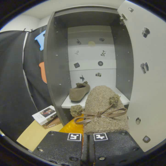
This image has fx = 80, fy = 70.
Q: Tell me if the white shelf at [125, 99] is farther away than the spot at [69, 68]. Write 1 for yes and 0 for no.
A: 0
Q: Tell me if the spot at [26, 58] is farther away than the spot at [137, 51]. Write 1 for yes and 0 for no.
A: 1
Q: Tell me if the spot at [138, 45] is farther away than the spot at [42, 107]. Write 1 for yes and 0 for no.
A: 0
Q: Tell me if the spot at [131, 101] is farther away than the spot at [63, 87]. Write 1 for yes and 0 for no.
A: 0
Q: How far is it from the white shelf at [125, 99] over to the spot at [42, 107]?
A: About 0.977 m, straight-line.
Q: Between the spot at [69, 68] and the spot at [138, 45], what's the distance?
A: About 0.476 m, straight-line.
Q: Tell me the distance between the spot at [26, 58] and the spot at [131, 101].
A: Close to 1.228 m.
